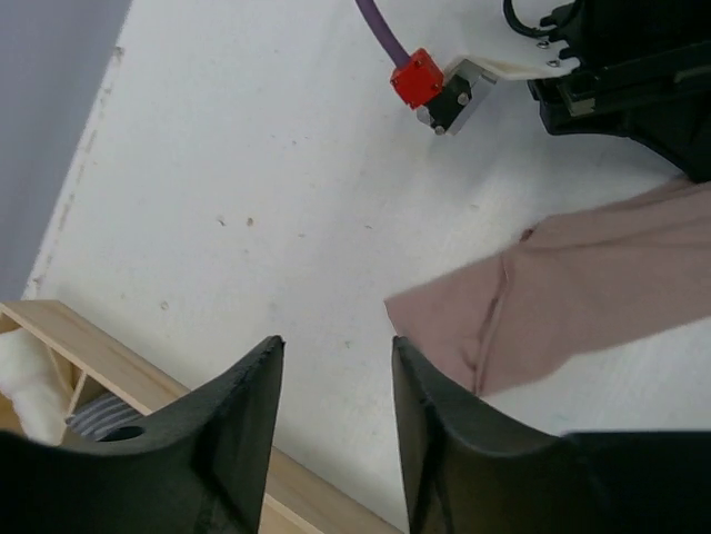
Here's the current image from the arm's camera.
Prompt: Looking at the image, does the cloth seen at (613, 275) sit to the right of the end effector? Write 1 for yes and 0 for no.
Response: 1

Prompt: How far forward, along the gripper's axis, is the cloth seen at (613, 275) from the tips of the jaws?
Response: 9.3 centimeters.

